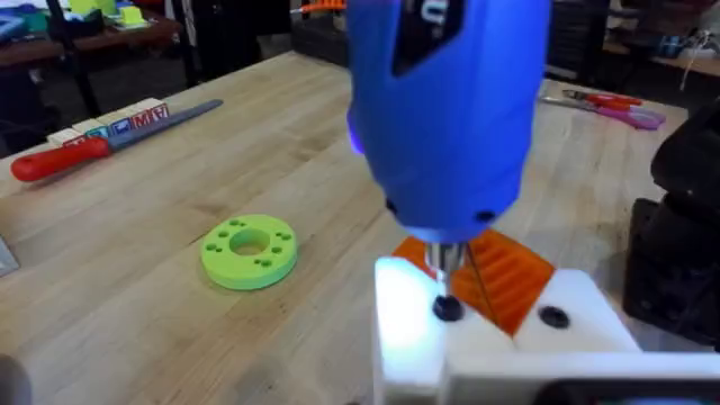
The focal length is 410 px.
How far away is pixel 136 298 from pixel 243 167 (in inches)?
8.79

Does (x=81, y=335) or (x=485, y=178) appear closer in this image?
(x=485, y=178)

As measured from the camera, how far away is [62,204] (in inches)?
17.85

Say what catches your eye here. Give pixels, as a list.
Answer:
- screw (447, 308)

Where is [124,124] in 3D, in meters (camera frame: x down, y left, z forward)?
(-0.113, 0.319, 0.562)

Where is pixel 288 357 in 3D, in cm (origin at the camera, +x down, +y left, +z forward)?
(11.6, 5.3, 31.6)

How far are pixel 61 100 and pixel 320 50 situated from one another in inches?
105.88

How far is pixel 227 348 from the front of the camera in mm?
320

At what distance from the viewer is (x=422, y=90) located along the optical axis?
0.360 ft

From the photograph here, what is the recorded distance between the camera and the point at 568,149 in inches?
23.94

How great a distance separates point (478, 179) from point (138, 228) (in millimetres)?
403

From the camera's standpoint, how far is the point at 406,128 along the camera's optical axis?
11.7 cm

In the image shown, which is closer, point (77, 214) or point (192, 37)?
point (77, 214)

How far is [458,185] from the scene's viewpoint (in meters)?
0.123

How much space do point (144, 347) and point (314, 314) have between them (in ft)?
0.438

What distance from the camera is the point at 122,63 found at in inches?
130.75

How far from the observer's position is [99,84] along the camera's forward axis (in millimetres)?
2962

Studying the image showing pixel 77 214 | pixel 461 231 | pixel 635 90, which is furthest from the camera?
pixel 635 90
